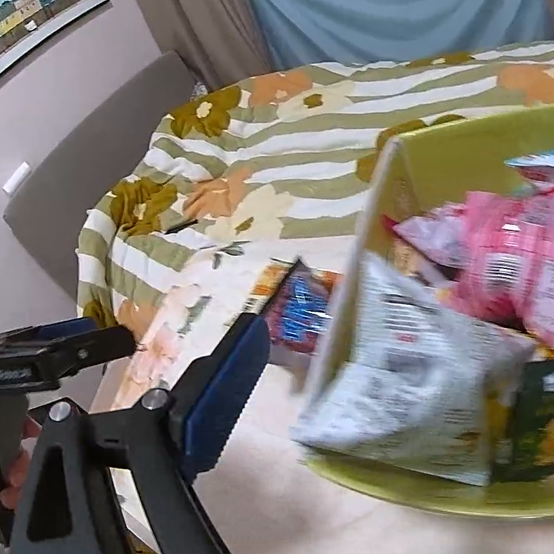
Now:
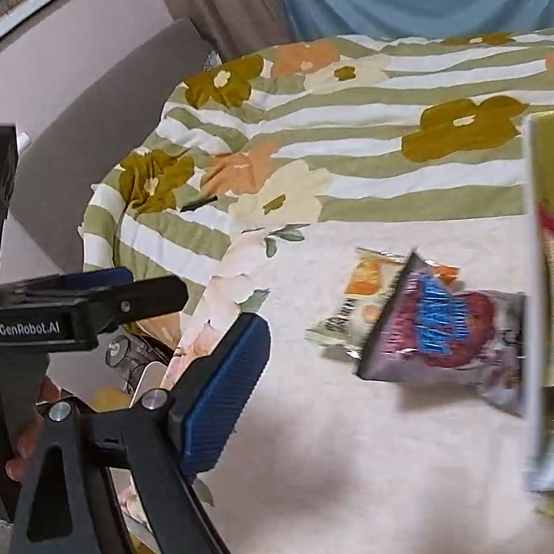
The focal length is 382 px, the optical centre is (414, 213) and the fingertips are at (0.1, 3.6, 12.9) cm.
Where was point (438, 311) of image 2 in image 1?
[303, 307]
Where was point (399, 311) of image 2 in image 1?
[275, 306]
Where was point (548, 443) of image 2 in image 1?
[313, 405]
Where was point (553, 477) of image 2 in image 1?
[306, 434]
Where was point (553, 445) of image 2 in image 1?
[315, 407]
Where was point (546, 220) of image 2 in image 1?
[393, 228]
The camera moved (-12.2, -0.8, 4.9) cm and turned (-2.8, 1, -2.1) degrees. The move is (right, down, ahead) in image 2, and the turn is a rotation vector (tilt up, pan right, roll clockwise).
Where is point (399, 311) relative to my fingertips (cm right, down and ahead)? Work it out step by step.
In image 1: (275, 306)
Lens distortion: too large to triangulate
Estimated depth ~ 26.7 cm
Right of the camera ~ -1.1 cm
Down from the camera ~ 7.0 cm
From the fingertips = (right, down, depth) - fingertips = (-1.1, 7.0, 26.7) - (0.1, 3.6, 12.9) = (-1.2, 3.4, 13.8) cm
Would the fingertips close on that exact spot? no
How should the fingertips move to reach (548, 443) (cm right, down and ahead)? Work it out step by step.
In image 1: (313, 405)
Lens distortion: too large to triangulate
Estimated depth ~ 14.7 cm
Right of the camera ~ 6.2 cm
Down from the camera ~ 10.8 cm
From the fingertips = (right, down, depth) - fingertips = (6.2, 10.8, 14.7) - (0.1, 3.6, 12.9) = (6.1, 7.2, 1.8) cm
Would the fingertips close on that exact spot? no
